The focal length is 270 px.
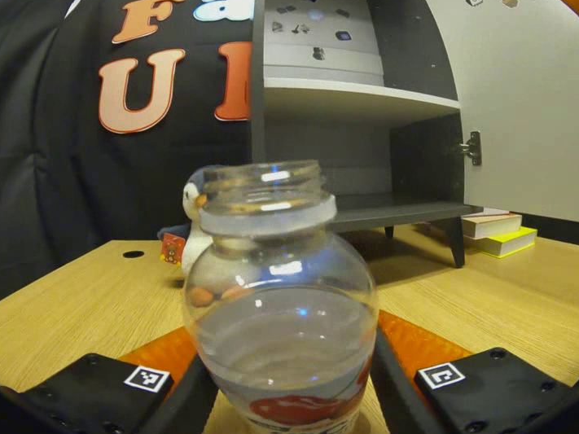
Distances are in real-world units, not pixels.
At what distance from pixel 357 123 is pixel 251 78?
0.323 metres

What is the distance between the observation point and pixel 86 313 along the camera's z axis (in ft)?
0.929

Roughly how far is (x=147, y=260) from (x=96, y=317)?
28.7 cm

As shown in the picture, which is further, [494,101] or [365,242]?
[365,242]

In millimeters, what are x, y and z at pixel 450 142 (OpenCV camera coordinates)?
(292, -145, 387)

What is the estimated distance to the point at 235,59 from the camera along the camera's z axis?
652mm

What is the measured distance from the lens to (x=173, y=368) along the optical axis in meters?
0.083

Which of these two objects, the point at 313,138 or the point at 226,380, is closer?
the point at 226,380

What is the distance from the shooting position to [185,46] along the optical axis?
0.627m

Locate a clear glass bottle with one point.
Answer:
[286,304]

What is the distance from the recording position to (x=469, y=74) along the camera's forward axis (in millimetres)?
292

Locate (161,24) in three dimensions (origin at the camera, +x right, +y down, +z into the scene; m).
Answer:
(-0.462, -0.756, 0.589)

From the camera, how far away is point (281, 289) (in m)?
0.077

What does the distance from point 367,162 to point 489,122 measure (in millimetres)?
335

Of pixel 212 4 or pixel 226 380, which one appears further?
pixel 212 4

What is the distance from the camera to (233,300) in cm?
7.7

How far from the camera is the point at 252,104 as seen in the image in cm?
28.3

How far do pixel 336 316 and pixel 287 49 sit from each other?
2.244 ft
